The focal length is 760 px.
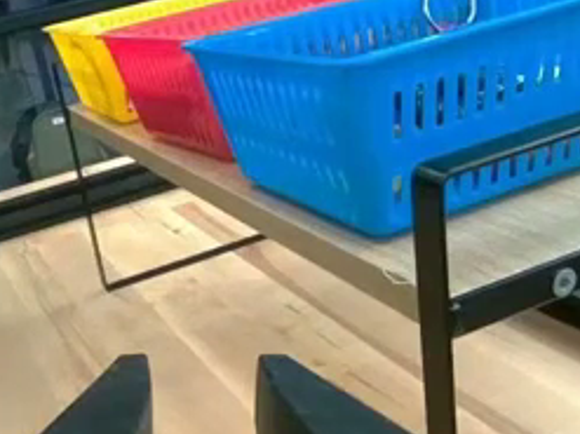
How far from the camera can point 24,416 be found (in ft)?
1.40

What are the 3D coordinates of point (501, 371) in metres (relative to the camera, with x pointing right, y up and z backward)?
(0.107, -0.082, -0.422)

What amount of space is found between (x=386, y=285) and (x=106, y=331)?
343mm

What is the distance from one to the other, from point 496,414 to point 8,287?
401 mm

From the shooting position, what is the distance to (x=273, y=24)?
30.3cm

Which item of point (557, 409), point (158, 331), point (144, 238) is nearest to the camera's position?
point (557, 409)

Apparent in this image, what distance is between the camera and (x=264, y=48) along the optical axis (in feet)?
1.00

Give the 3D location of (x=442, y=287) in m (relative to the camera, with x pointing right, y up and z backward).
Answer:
(0.035, -0.017, -0.192)

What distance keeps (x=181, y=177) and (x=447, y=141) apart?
0.15 meters

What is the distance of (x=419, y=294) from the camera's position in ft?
0.64

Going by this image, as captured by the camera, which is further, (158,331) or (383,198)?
(158,331)

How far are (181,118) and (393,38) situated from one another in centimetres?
10.2

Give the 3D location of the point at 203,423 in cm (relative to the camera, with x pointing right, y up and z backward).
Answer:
(-4.7, -11.1, -40.3)

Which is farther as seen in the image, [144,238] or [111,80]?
[144,238]

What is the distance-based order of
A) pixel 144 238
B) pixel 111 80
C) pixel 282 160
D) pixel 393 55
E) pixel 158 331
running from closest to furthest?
1. pixel 393 55
2. pixel 282 160
3. pixel 111 80
4. pixel 158 331
5. pixel 144 238

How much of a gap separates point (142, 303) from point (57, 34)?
0.658 ft

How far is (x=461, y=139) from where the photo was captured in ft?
0.75

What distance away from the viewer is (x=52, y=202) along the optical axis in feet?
2.53

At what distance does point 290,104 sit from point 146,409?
0.532 ft

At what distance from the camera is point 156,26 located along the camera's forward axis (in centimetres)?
41.3

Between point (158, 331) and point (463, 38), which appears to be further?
point (158, 331)

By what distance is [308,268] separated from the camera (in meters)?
0.57

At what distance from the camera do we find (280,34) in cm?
30.6
